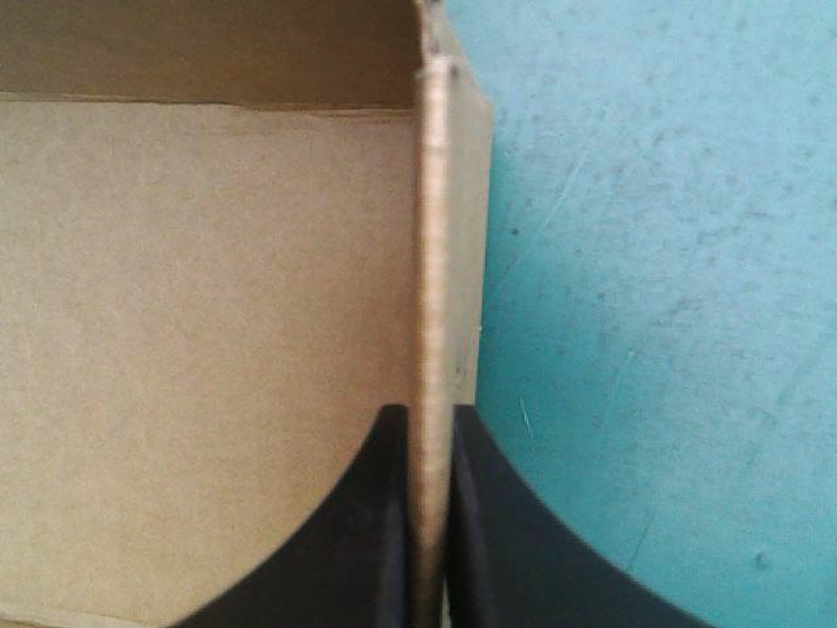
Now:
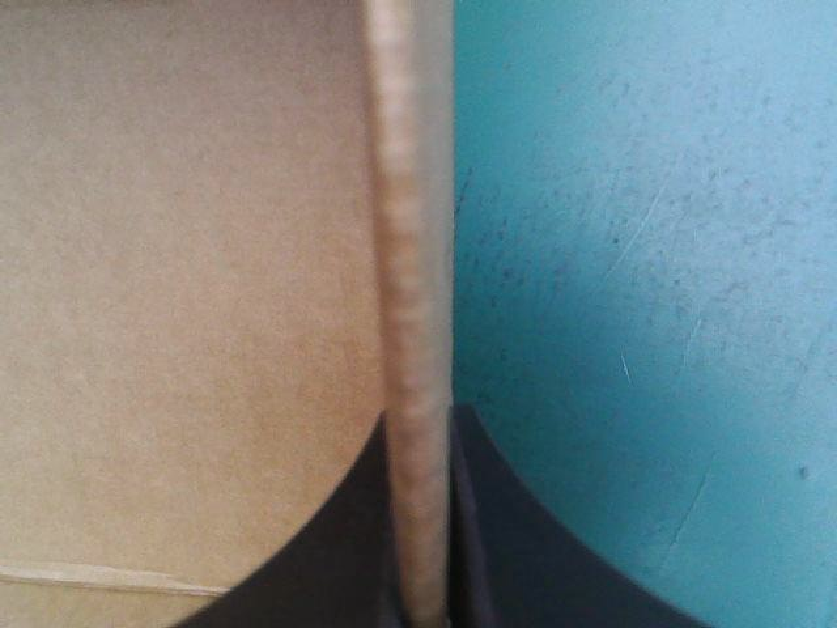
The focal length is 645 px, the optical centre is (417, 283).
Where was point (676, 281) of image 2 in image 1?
[600, 295]
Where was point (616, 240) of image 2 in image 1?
[518, 231]
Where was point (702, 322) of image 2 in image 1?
[636, 355]
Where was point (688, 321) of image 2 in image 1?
[616, 353]
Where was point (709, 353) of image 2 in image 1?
[643, 400]
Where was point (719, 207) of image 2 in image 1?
[666, 183]
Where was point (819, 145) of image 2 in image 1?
[813, 92]
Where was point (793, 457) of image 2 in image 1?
[749, 542]
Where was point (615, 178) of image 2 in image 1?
[513, 130]
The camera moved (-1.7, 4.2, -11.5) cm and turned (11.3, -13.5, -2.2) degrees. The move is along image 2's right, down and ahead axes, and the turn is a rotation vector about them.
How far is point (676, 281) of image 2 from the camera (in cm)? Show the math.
Match in image 1: (600, 295)
Lens distortion: small
Corrected for the turn = (600, 295) rotated by (-11.3, 13.5, 2.2) degrees = (784, 444)
Shift in y = 444 - 281 = 163 px
Pixels from centre = 444 - 283 = 161 px
Depth = (focal length × move down - pixels from centre × move ahead) / shift = (645 × 4.2 - 161 × (-11.5)) / 163 = (2709 - (-1851.5)) / 163 = 4560.5 / 163 = 28.0 cm
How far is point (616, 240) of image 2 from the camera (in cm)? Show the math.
Match in image 1: (518, 231)
Lens distortion: small
Corrected for the turn = (518, 231) rotated by (-11.3, 13.5, 2.2) degrees = (684, 367)
Shift in y = 367 - 240 = 127 px
Pixels from centre = 367 - 283 = 84 px
Depth = (focal length × move down - pixels from centre × move ahead) / shift = (645 × 4.2 - 84 × (-11.5)) / 127 = (2709 - (-966)) / 127 = 3675 / 127 = 28.9 cm
